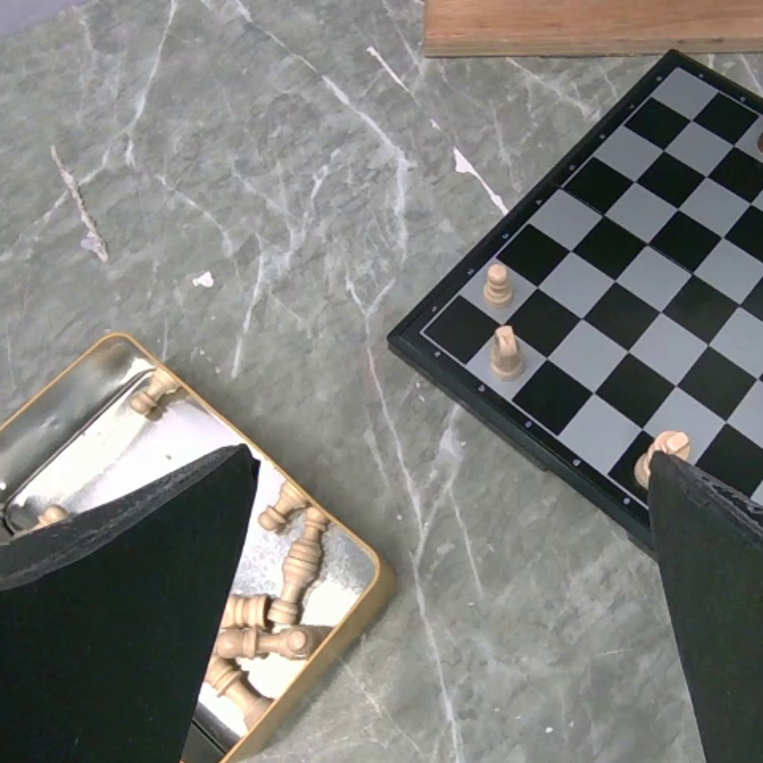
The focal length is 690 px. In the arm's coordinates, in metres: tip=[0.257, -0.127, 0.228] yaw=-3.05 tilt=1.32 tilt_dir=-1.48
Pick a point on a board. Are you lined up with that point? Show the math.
Board: pixel (728, 313)
Where the gripper would land, going straight down: (470, 598)
Gap right in the image: about 0.143 m
Gap up in the image: about 0.152 m
Image right, in the arm's axes = (cos(yaw), sin(yaw)) = (cos(-3.05), sin(-3.05)) = (-0.996, -0.091)
Image up, in the arm's axes = (-sin(yaw), cos(yaw)) = (0.091, -0.996)
Move = gap right * image right + gap up * image up = 0.143 * (-0.996, -0.091) + 0.152 * (0.091, -0.996) = (-0.129, -0.164) m
Goal = tip + move = (0.257, -0.127) + (-0.129, -0.164) = (0.128, -0.291) m
Distance to move = sqrt((-0.129)^2 + (-0.164)^2) = 0.209 m
Lined up (within 0.02 m)? 0.209 >= 0.02, so no
